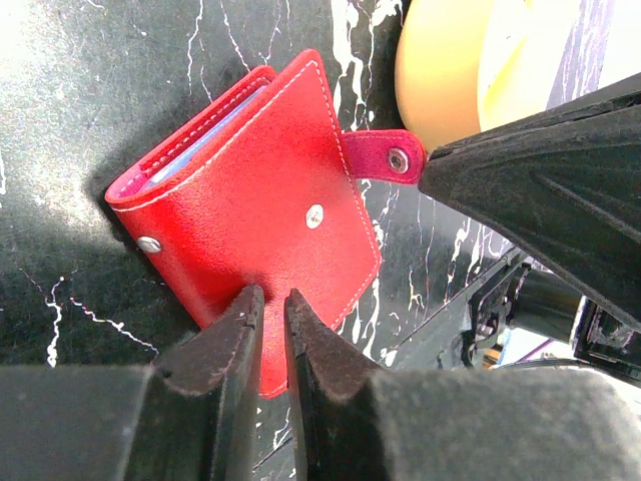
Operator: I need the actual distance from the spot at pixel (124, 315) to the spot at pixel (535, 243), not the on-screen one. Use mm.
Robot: 126
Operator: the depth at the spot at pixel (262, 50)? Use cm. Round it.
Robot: 14
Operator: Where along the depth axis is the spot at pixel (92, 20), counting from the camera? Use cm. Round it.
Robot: 10
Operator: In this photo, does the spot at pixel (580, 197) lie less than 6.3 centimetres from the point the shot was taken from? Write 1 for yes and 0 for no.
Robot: 0
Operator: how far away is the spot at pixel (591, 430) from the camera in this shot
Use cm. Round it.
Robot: 3
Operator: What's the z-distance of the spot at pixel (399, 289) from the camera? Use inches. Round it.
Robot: 10
